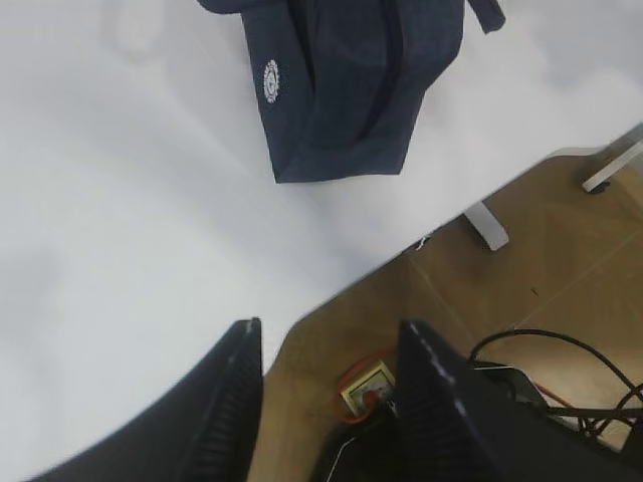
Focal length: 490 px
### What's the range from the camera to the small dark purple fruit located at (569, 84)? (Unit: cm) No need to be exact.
not visible

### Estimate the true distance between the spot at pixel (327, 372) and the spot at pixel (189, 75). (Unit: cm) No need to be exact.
about 79 cm

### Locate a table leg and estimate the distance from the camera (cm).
(487, 226), 120 cm

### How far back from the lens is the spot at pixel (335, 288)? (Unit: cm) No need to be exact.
about 44 cm

